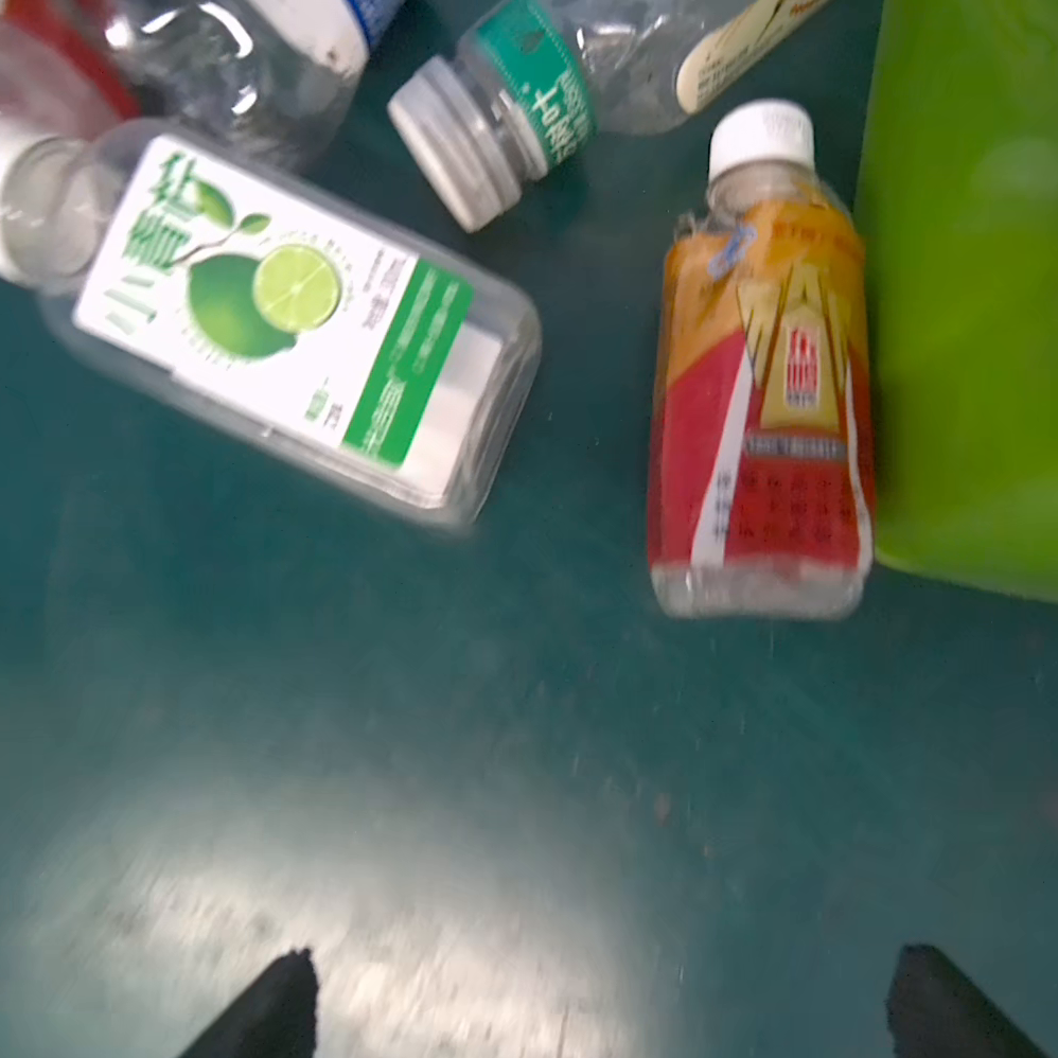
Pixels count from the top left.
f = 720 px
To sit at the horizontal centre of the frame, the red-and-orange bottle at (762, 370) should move left.
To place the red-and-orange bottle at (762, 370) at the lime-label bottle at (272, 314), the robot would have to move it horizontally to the left in the image.
